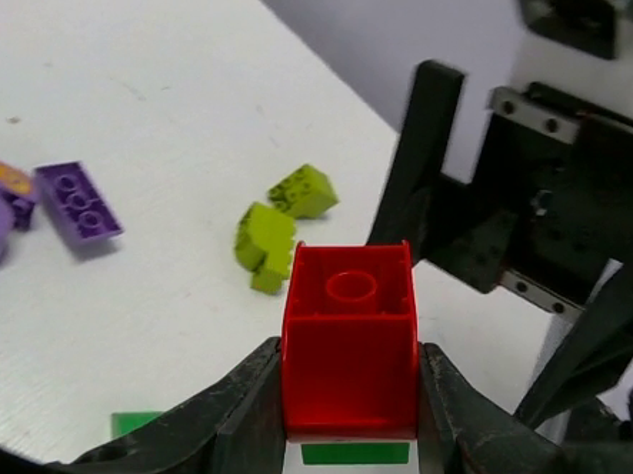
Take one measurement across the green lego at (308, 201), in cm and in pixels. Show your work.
Actual size ≈ 4.7 cm
Edges: (289, 176), (319, 216)
Size in the image = √((319 - 289)² + (216 - 176)²) = 50 px
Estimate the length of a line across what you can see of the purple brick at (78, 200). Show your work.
Actual size ≈ 3.6 cm
Edges: (52, 216), (96, 190)
Size in the image = √((96 - 52)² + (216 - 190)²) = 51 px
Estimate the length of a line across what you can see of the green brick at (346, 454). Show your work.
Actual size ≈ 2.9 cm
Edges: (302, 454), (407, 454)
Size in the image = 407 - 302 = 105 px
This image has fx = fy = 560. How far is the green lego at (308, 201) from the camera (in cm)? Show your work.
Distance = focal length × actual size / size in the image = 560 × 4.7 / 50 = 52.6 cm
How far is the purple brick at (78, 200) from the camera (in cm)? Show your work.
Distance = focal length × actual size / size in the image = 560 × 3.6 / 51 = 39.5 cm
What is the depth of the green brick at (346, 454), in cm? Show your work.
Distance = focal length × actual size / size in the image = 560 × 2.9 / 105 = 15.5 cm
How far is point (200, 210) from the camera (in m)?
0.47
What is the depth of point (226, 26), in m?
0.63
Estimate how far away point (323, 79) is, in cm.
68.6
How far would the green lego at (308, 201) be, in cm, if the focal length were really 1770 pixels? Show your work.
Distance = focal length × actual size / size in the image = 1770 × 4.7 / 50 = 166.4 cm
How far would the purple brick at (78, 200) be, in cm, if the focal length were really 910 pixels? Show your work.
Distance = focal length × actual size / size in the image = 910 × 3.6 / 51 = 64.2 cm
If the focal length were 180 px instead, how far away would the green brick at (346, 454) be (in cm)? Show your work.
Distance = focal length × actual size / size in the image = 180 × 2.9 / 105 = 5.0 cm
